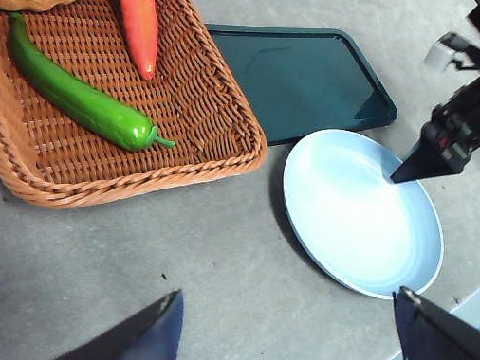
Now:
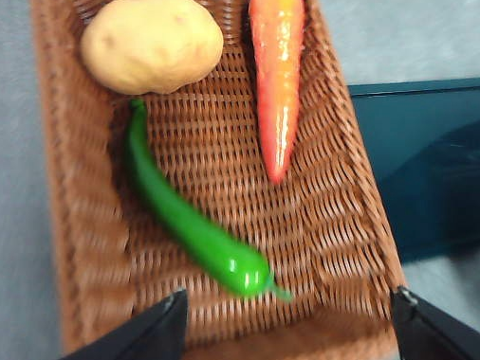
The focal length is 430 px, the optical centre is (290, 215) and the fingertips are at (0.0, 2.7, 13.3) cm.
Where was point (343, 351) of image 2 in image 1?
[220, 164]
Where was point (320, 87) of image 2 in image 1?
[173, 6]
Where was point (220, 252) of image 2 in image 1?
[110, 109]
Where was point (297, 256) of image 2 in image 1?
[174, 133]
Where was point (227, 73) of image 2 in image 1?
[92, 6]
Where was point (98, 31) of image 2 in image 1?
out of view
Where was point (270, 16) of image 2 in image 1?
out of view
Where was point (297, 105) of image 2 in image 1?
[156, 21]
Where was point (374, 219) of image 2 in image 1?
[230, 85]
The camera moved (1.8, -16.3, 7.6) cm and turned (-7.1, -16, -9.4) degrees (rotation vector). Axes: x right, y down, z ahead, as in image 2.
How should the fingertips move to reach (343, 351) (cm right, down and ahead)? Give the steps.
In image 1: (220, 164)
Lens distortion: small
Corrected for the turn = (220, 164) rotated by (7.1, 16, 9.4) degrees = (354, 108)
Shift in y = 108 - 351 = -243 px
Pixels from centre = 108 - 215 = -107 px
Depth = (focal length · move down - pixels from centre · move ahead) / shift = (430 · (-16.3) - (-107) · 7.6) / (-243) = (-7009 - (-813.2)) / (-243) = -6195.8 / (-243) = 25.5 cm
Right of the camera = (x - centre x) · depth / focal length = (343 - 290) · 25.5 / 430 = 3.1 cm
Down from the camera = (y - centre y) · depth / focal length = (351 - 215) · 25.5 / 430 = 8.1 cm
From the fingertips = (right, down, depth) - fingertips = (3.1, 8.1, 25.5) - (0.0, 2.7, 13.3) = (3.1, 5.4, 12.2) cm
Would the fingertips close on that exact spot? no
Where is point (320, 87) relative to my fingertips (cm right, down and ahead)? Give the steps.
In image 1: (173, 6)
Lens distortion: small
Corrected for the turn = (173, 6) rotated by (7.1, 16, 9.4) degrees = (333, -65)
Shift in y = -65 - 87 = -152 px
Pixels from centre = -65 - 215 = -280 px
Depth = (focal length · move down - pixels from centre · move ahead) / shift = (430 · (-16.3) - (-280) · 7.6) / (-152) = (-7009 - (-2128)) / (-152) = -4881 / (-152) = 32.1 cm
Right of the camera = (x - centre x) · depth / focal length = (320 - 290) · 32.1 / 430 = 2.2 cm
Down from the camera = (y - centre y) · depth / focal length = (87 - 215) · 32.1 / 430 = -9.6 cm
From the fingertips = (right, down, depth) - fingertips = (2.2, -9.6, 32.1) - (0.0, 2.7, 13.3) = (2.2, -12.3, 18.8) cm
Would the fingertips close on that exact spot? no
